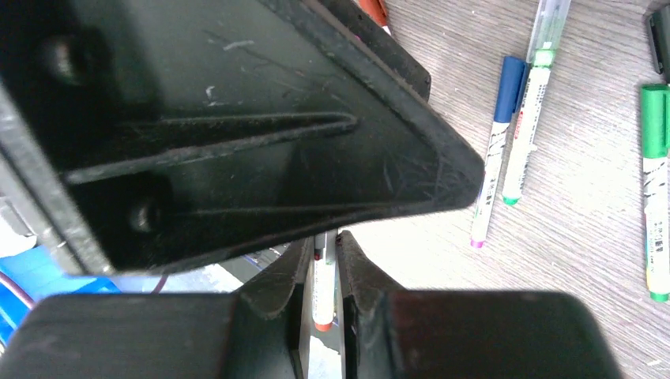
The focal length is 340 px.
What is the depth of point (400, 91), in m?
0.065
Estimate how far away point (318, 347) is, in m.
0.412
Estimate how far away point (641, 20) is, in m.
0.187
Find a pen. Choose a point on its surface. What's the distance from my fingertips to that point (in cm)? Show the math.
Where the fingertips would meet: pixel (324, 235), depth ≈ 14.9 cm
Pen: pixel (513, 73), depth ≈ 21.4 cm
Forward = object depth − fingertip depth = 21.4 − 14.9 = 6.5 cm
Right of the fingertips ≈ 11.8 cm
Down from the fingertips ≈ -9.4 cm
Distance = √(forward² + right² + down²) = √(6.5² + 11.8² + (-9.4)²) = 16.4 cm
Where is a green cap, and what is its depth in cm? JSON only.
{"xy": [652, 102], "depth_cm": 18.9}
